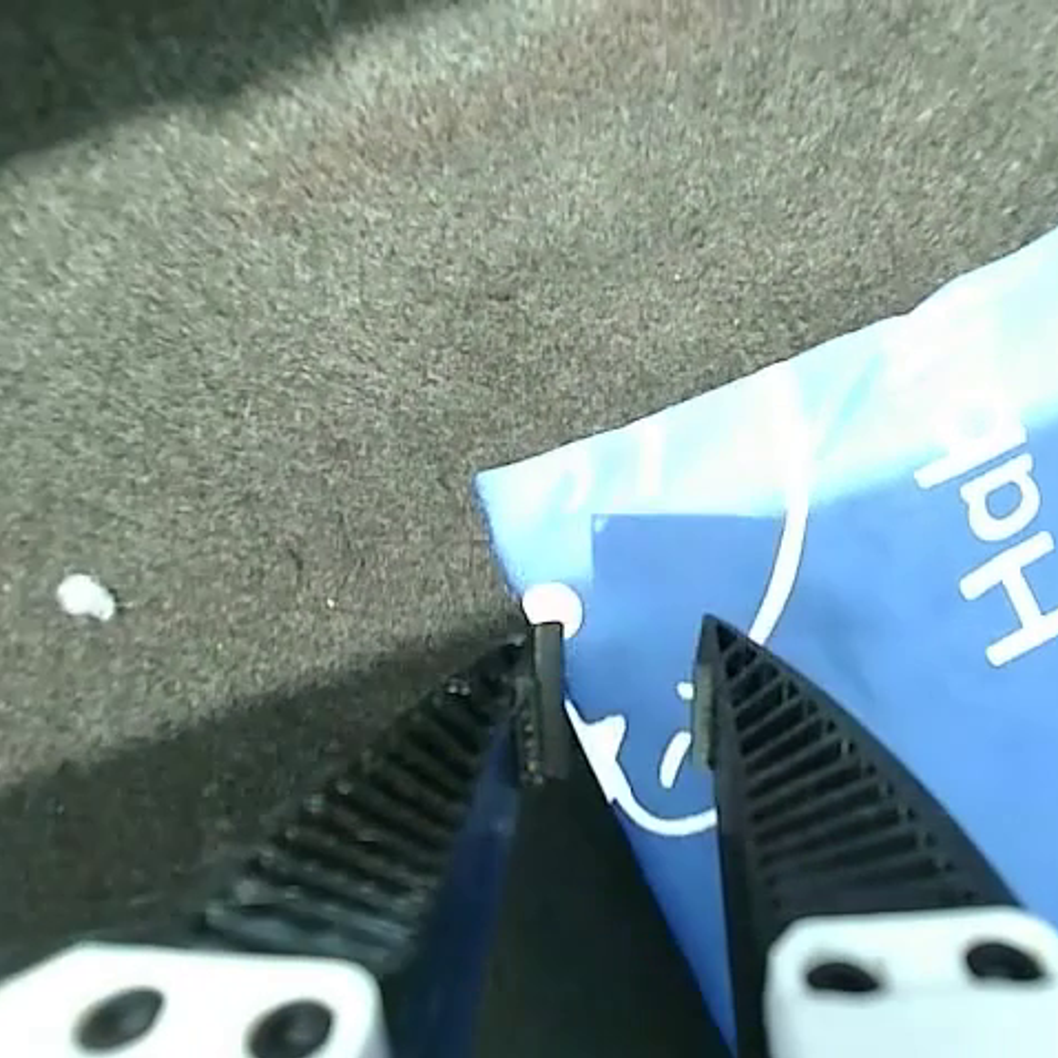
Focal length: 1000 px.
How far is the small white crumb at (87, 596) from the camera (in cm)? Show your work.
Actual size ≈ 1.2 cm
Endpoints: (54, 591), (115, 601)
Apparent size = sqrt((115 - 54)^2 + (601 - 591)^2) = 62 px
Distance from the camera = focal length * actual size / apparent size = 1000 * 1.2 / 62 = 19.4 cm
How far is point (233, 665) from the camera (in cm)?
19.6
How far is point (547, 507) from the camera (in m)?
0.178
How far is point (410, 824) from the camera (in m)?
0.096
